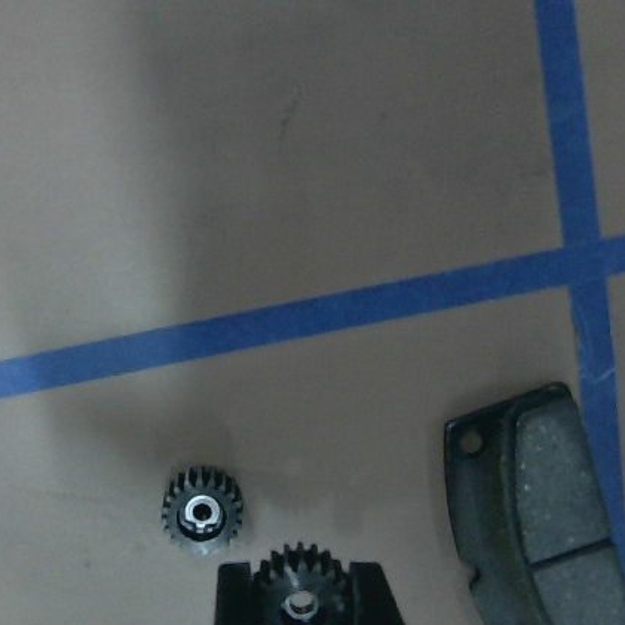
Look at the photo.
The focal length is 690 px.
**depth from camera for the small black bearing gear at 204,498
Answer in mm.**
183 mm.

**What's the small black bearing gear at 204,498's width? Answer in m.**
0.021 m.

